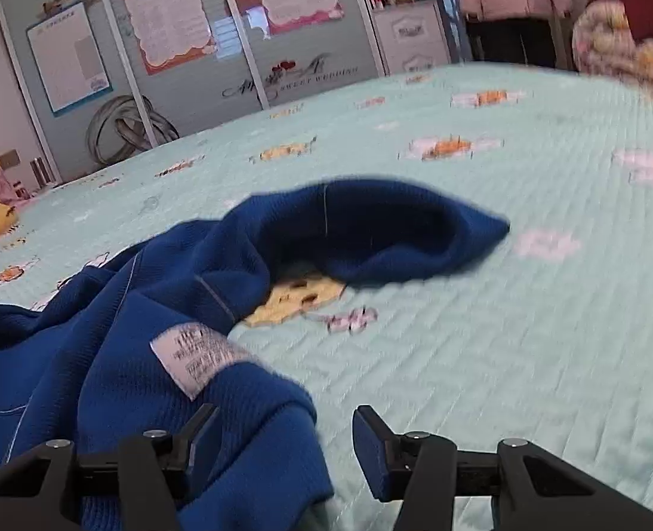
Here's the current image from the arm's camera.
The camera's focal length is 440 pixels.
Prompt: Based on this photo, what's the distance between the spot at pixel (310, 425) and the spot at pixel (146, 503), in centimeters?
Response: Somewhere around 11.8 cm.

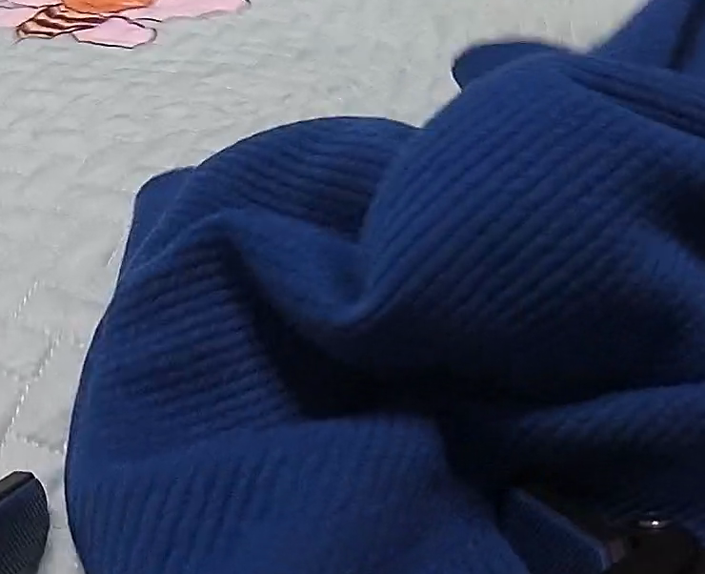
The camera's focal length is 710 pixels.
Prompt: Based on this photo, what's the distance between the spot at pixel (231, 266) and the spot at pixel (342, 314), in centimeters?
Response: Somewhere around 2.3 cm.

